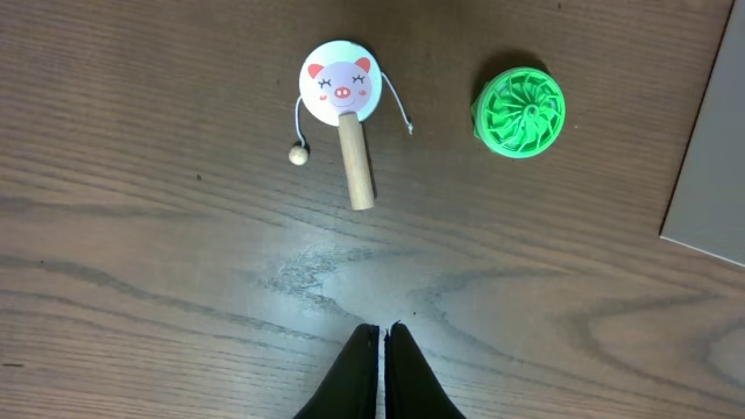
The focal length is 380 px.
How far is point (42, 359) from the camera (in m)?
0.268
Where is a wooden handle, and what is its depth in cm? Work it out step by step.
Location: (350, 127)
Opposite edges: (347, 114), (364, 208)
Span in the image = √((364 - 347)² + (208 - 114)²) = 96 px
Physical span ≈ 5.8 cm
Depth = focal length · physical span / span in the image = 380 · 5.8 / 96 = 23.0 cm
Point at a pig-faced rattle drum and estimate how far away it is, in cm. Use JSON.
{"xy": [342, 77], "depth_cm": 22.6}
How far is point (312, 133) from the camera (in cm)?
24.3
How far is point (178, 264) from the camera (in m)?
0.257
